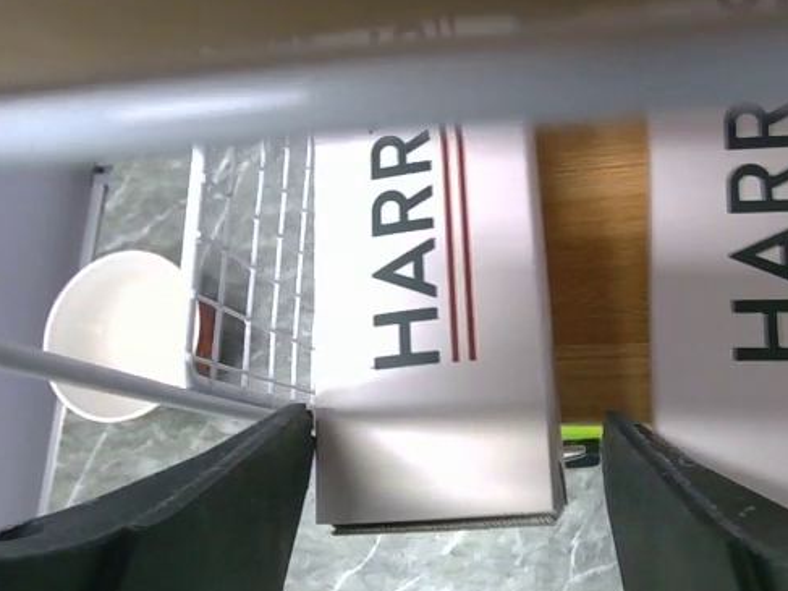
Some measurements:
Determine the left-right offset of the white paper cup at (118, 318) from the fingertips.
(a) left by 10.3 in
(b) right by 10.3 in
a
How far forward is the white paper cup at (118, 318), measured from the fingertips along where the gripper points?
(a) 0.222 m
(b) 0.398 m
a
